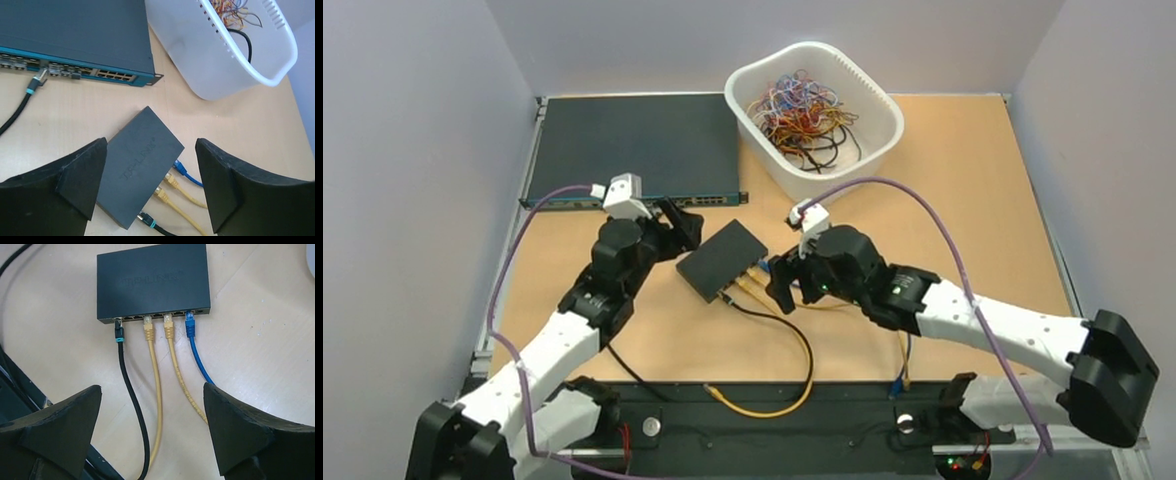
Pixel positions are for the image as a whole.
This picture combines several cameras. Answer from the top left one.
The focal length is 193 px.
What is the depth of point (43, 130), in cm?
25.3
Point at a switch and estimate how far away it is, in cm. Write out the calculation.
Position in the image: (138, 167)
Edges: (102, 208), (162, 122)
Size in pixels = √((162 − 102)² + (208 − 122)²) = 105 px
Real size ≈ 15.7 cm
Depth = focal length × real size ÷ size in pixels = 193 × 15.7 ÷ 105 = 28.9 cm
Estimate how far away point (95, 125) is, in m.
0.291
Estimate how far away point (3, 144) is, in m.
0.226
